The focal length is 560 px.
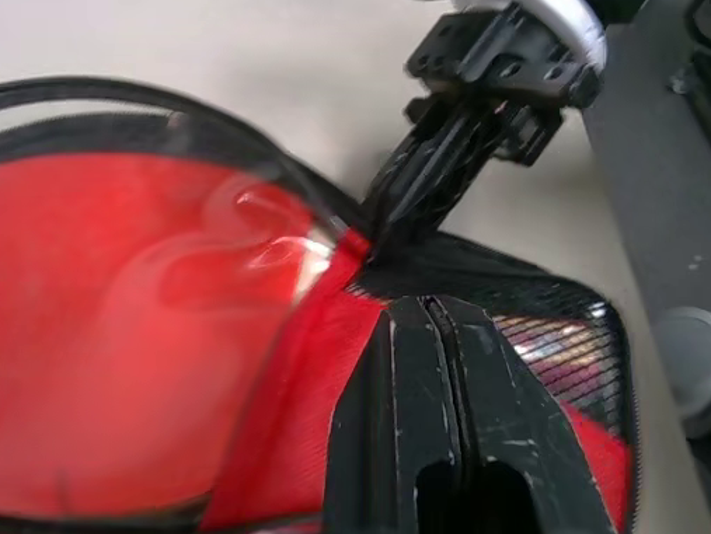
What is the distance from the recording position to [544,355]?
0.183 meters

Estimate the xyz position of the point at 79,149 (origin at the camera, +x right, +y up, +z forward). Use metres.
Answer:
(-0.105, 0.045, 0.216)

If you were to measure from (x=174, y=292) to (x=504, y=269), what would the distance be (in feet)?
0.401

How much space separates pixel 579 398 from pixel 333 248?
0.099 meters

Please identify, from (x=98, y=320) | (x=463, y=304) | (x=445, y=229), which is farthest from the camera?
(x=445, y=229)

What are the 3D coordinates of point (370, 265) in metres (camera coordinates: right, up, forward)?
(0.006, 0.001, 0.218)

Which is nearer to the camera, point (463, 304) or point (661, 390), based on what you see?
point (463, 304)

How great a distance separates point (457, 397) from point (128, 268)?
15.6 centimetres

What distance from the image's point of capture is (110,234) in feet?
0.657

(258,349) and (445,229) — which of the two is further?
(445,229)

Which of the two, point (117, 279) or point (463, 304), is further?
point (117, 279)

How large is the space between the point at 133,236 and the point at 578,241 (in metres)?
0.193

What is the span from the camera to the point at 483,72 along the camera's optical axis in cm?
18.5

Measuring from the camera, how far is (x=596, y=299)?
20.6 centimetres

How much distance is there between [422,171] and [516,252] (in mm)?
65

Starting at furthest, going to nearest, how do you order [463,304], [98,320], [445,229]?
1. [445,229]
2. [98,320]
3. [463,304]

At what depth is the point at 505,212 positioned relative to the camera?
10.21 inches

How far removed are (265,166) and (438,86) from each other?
74 millimetres

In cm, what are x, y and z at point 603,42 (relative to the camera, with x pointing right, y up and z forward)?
(8.5, 7.7, 18.6)

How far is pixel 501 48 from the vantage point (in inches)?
7.20

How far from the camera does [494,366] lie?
2.81 inches

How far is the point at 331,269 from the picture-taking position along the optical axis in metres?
0.201

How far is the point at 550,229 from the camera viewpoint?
25.9cm
